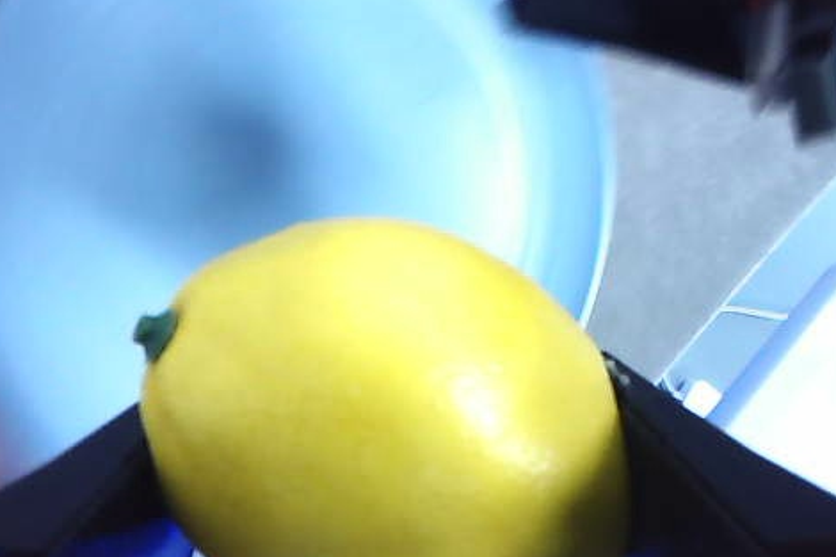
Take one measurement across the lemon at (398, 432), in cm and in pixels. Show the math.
True span ≈ 5.9 cm
Opposite edges: (146, 432), (621, 432)
Span in pixels = 621 − 146 = 475 px
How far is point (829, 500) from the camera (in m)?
0.09
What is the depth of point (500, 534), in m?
0.09
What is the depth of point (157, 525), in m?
0.11
